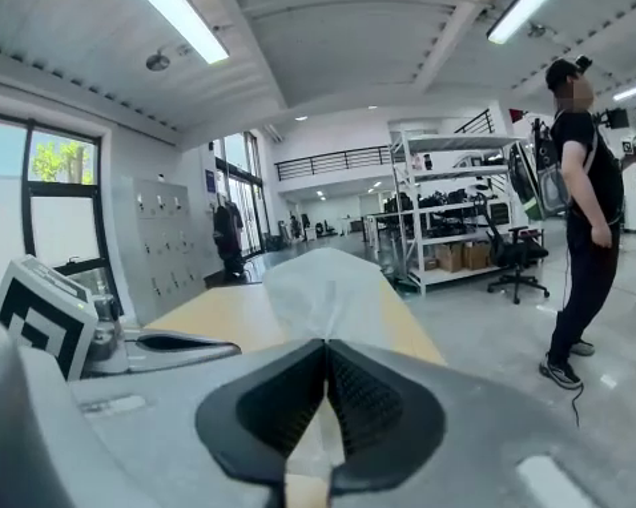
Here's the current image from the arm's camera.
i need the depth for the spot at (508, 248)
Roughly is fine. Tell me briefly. The z-distance from the camera to the spot at (508, 248) is 147 cm.
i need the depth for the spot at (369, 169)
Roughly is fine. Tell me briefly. The z-distance from the camera to the spot at (369, 169) is 437 cm.
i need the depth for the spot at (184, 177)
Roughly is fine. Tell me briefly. The z-distance from the camera to the spot at (184, 177) is 279 cm.
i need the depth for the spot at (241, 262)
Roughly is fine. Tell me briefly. The z-distance from the camera to the spot at (241, 262) is 333 cm.
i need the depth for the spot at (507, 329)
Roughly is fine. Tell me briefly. The z-distance from the camera to the spot at (507, 329) is 117 cm.
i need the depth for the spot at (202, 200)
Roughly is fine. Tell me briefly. The z-distance from the camera to the spot at (202, 200) is 322 cm.
